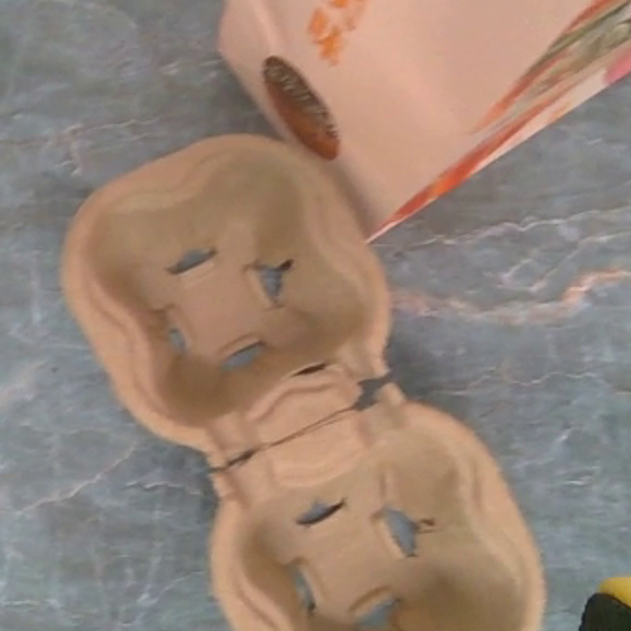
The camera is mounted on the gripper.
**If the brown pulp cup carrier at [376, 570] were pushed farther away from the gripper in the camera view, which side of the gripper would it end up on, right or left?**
Right

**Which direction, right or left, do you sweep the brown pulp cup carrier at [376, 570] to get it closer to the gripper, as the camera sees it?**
Left

